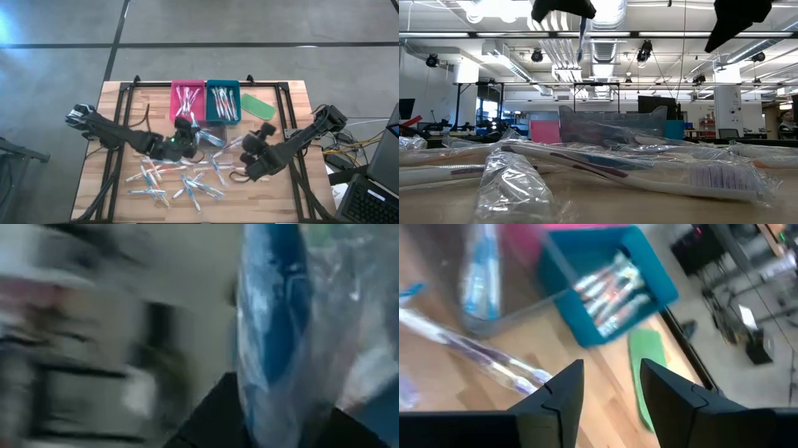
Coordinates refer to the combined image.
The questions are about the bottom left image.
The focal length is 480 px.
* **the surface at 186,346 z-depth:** 3.25 m
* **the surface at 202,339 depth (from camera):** 3.01 m
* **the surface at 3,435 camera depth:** 3.22 m
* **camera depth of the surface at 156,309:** 3.66 m
